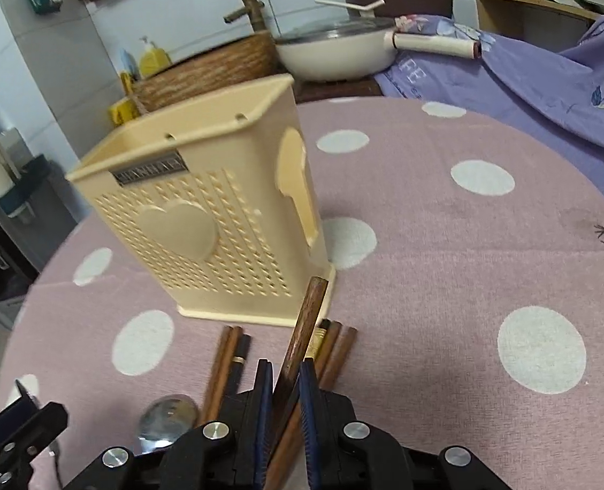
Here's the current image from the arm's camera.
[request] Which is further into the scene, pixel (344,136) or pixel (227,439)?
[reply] Pixel (344,136).
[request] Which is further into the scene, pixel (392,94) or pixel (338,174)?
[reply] Pixel (392,94).
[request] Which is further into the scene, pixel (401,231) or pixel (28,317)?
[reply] Pixel (28,317).
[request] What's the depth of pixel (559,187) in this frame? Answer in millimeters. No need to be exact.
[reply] Roughly 271 millimetres.
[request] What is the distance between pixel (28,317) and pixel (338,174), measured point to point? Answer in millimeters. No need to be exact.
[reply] Roughly 464 millimetres.
